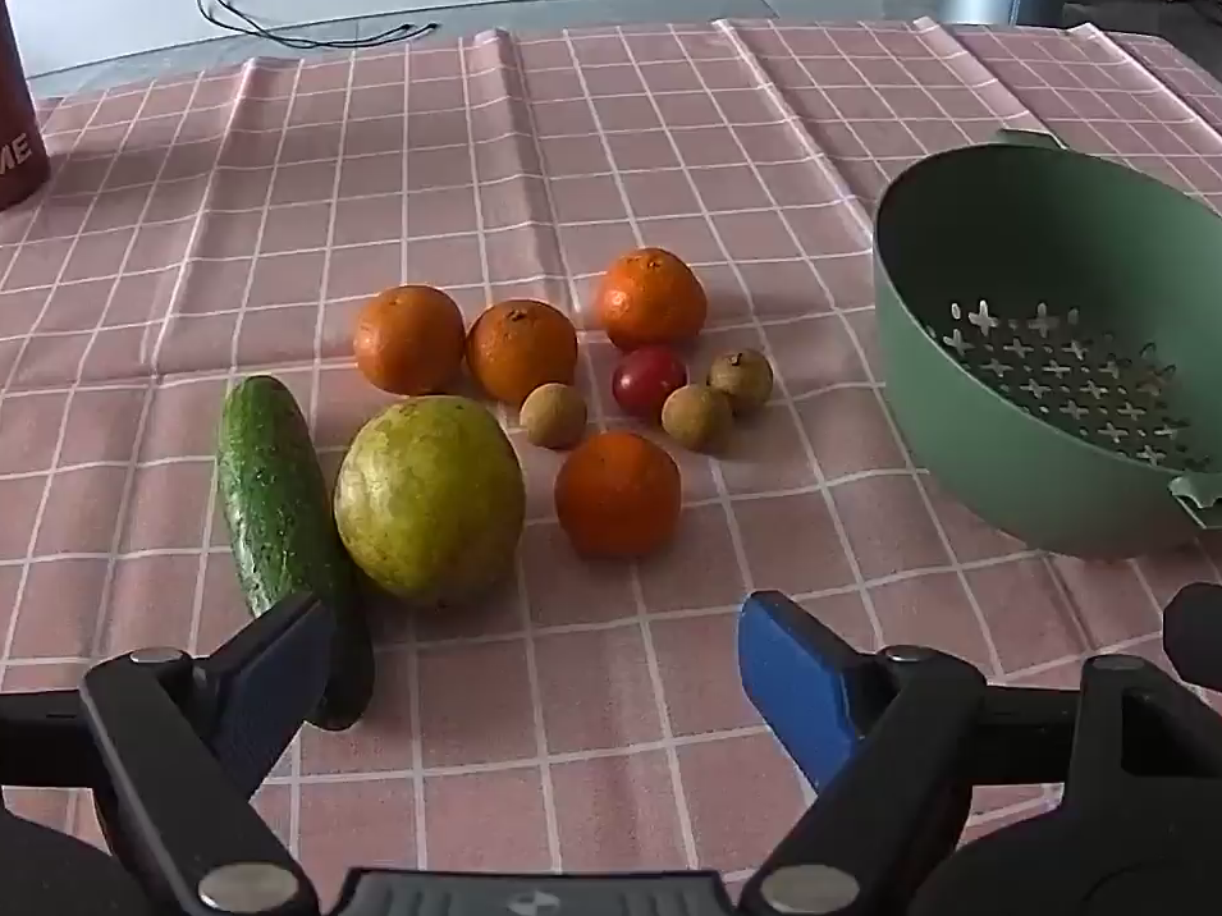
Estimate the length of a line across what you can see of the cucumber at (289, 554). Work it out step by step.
Real size ≈ 3.5 cm
Edge pixels: (237, 573), (339, 537)
Apparent size = √((339 − 237)² + (573 − 537)²) = 108 px
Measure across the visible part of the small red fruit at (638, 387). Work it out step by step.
Real size ≈ 3.2 cm
Edge pixels: (619, 409), (673, 348)
Apparent size = √((673 − 619)² + (409 − 348)²) = 81 px
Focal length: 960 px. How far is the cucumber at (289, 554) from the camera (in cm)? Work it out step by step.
Distance = focal length × real size ÷ apparent size = 960 × 3.5 ÷ 108 = 31.1 cm
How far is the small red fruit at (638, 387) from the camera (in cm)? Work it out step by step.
Distance = focal length × real size ÷ apparent size = 960 × 3.2 ÷ 81 = 37.9 cm
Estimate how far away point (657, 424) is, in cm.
37.2
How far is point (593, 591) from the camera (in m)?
0.316
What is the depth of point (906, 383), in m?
0.309
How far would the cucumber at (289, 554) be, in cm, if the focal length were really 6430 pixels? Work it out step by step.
Distance = focal length × real size ÷ apparent size = 6430 × 3.5 ÷ 108 = 208.4 cm
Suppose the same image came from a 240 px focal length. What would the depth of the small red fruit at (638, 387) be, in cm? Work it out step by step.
Distance = focal length × real size ÷ apparent size = 240 × 3.2 ÷ 81 = 9.5 cm
